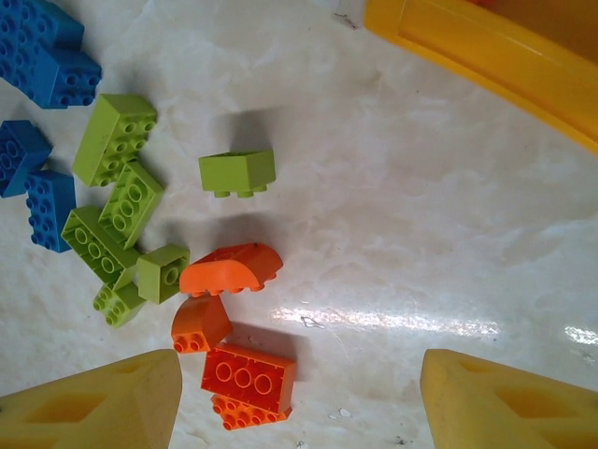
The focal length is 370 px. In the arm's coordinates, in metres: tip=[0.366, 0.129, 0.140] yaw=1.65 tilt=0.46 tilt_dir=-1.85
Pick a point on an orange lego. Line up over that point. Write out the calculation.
Orange lego: at (234, 268)
Spot straight below the gripper: (397, 231)
Offset right in the picture ≈ -0.089 m
Offset up in the picture ≈ -0.025 m
Picture right, in the arm's axes = (cos(yaw), sin(yaw)) = (cos(1.65), sin(1.65)) = (-0.079, 0.997)
Picture up, in the arm's axes = (-sin(yaw), cos(yaw)) = (-0.997, -0.079)
Move = offset right × picture right + offset up × picture up = -0.089 × (-0.079, 0.997) + (-0.025) × (-0.997, -0.079) = (0.032, -0.087) m
Goal = tip + move = (0.366, 0.129) + (0.032, -0.087) = (0.398, 0.042) m
Distance to move = √(0.032² + (-0.087)²) = 0.093 m
Lined up before the move (within 0.02 m)? 0.093 ≥ 0.02, so no
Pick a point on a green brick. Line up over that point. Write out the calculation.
Green brick: at (121, 123)
Spot straight below the gripper: (397, 231)
Offset right in the picture ≈ -0.166 m
Offset up in the picture ≈ 0.058 m
Picture right, in the arm's axes = (cos(yaw), sin(yaw)) = (cos(1.65), sin(1.65)) = (-0.079, 0.997)
Picture up, in the arm's axes = (-sin(yaw), cos(yaw)) = (-0.997, -0.079)
Move = offset right × picture right + offset up × picture up = -0.166 × (-0.079, 0.997) + 0.058 × (-0.997, -0.079) = (-0.045, -0.170) m
Goal = tip + move = (0.366, 0.129) + (-0.045, -0.170) = (0.321, -0.041) m
Distance to move = √((-0.045)² + (-0.170)²) = 0.176 m
Lined up before the move (within 0.02 m)? 0.176 ≥ 0.02, so no
